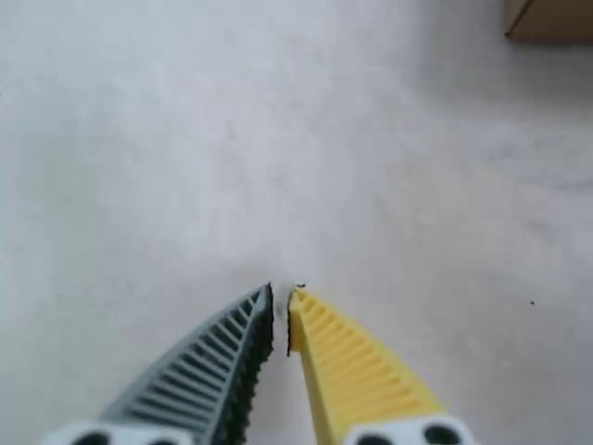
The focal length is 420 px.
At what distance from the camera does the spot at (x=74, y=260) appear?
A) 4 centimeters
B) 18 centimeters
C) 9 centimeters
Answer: B
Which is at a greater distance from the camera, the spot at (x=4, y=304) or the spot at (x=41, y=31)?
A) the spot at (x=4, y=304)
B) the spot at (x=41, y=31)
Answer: B
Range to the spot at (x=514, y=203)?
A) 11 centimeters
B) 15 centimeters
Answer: B
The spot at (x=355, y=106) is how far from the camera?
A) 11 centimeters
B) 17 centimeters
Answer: B
